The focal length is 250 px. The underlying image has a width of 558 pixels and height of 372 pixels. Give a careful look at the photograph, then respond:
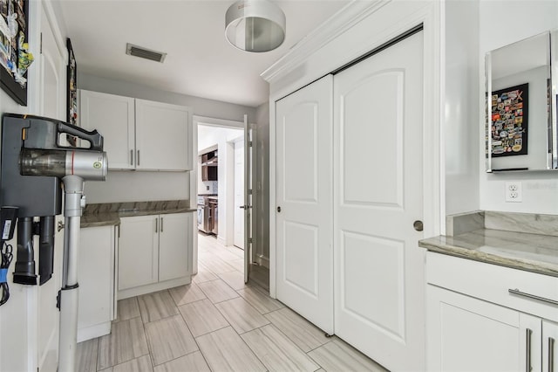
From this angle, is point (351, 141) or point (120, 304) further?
point (120, 304)

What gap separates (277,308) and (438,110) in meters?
2.15

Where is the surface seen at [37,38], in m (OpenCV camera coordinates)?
(-1.12, -0.68, 1.17)

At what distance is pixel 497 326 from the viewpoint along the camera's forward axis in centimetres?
99

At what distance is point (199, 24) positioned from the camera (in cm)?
204

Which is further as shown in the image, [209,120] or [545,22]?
[209,120]

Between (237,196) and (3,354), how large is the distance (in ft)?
13.7

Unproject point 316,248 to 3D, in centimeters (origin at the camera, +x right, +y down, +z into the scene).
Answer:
(33, 54, 217)

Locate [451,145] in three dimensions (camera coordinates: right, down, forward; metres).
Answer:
(0.93, -0.22, 1.37)

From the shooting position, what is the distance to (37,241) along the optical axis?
119 centimetres

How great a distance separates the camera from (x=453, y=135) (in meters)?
1.38

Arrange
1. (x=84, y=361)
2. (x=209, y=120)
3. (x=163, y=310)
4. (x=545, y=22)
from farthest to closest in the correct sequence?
(x=209, y=120)
(x=163, y=310)
(x=84, y=361)
(x=545, y=22)

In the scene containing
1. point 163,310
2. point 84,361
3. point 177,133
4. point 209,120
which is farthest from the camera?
point 209,120

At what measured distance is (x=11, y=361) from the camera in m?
0.93

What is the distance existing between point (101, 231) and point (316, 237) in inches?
69.8

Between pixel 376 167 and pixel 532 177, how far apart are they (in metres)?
0.81

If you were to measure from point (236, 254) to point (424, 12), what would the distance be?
4.04 meters

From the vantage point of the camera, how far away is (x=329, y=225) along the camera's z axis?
2.03 metres

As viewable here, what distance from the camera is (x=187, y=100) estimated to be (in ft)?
11.9

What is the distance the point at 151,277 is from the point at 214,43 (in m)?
2.56

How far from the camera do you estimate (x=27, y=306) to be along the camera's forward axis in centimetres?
107

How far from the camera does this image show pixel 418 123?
1460 mm

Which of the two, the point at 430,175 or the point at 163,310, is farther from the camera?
the point at 163,310
